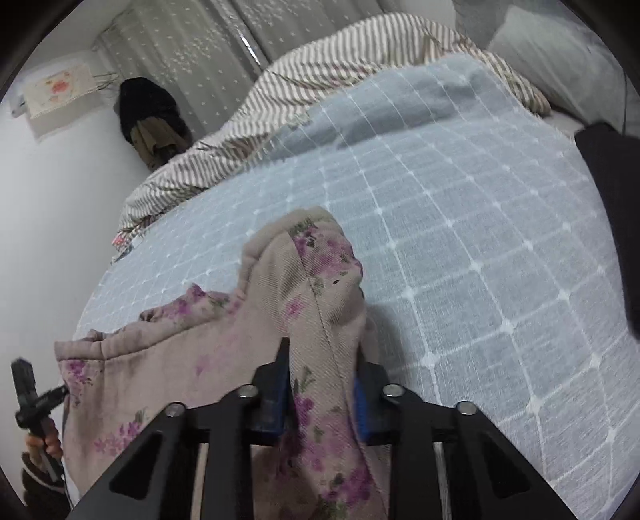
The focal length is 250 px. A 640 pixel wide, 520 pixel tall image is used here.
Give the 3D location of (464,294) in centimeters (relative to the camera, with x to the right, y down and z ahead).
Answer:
(12.9, 1.5, 19.6)

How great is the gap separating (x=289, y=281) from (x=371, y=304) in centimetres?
12.2

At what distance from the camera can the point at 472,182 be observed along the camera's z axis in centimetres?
28.6

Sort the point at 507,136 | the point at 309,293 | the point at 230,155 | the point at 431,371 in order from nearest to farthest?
the point at 309,293 < the point at 431,371 < the point at 507,136 < the point at 230,155

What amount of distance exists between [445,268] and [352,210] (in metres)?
0.171

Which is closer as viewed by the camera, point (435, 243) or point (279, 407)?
point (279, 407)

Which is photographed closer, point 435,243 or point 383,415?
point 383,415

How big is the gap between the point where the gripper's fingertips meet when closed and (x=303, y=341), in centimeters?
2.7

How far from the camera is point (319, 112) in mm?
524

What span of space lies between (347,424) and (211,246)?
0.450m

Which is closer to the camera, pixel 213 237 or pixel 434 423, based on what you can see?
pixel 434 423

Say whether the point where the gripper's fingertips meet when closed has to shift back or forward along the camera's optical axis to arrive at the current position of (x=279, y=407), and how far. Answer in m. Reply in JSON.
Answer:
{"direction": "back", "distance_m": 0.055}

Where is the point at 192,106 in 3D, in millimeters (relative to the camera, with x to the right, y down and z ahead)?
(-1172, -1563, 1611)

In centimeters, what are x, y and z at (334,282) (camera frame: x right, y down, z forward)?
(0.7, 0.2, 12.5)

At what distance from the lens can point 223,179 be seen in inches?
29.49

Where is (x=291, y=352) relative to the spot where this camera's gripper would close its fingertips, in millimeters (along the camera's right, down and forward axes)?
(-14, -4, -26)

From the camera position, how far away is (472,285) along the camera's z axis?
0.197 m

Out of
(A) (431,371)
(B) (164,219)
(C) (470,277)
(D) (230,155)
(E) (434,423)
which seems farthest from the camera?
(B) (164,219)

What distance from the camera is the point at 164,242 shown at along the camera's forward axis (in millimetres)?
628

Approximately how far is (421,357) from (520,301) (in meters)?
0.105

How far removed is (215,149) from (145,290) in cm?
51.5

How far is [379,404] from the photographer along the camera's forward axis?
0.075 metres

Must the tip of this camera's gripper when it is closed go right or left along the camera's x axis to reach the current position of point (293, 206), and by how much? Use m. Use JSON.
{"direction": "left", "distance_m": 0.051}

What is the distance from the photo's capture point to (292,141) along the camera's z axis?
1.912ft

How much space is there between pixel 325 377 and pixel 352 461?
0.120ft

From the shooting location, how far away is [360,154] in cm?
47.5

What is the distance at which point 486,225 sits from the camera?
23.1cm
